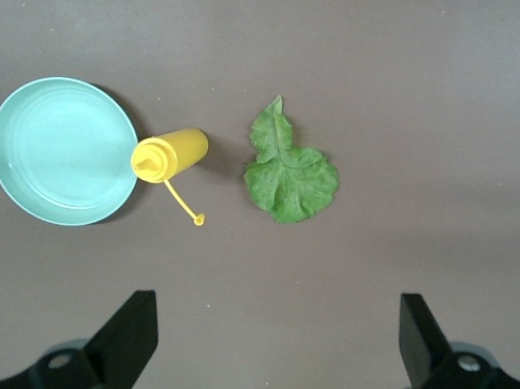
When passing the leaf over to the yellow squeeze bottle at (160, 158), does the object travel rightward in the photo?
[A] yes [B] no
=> [B]
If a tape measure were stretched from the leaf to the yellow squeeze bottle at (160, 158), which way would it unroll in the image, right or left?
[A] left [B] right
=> [A]
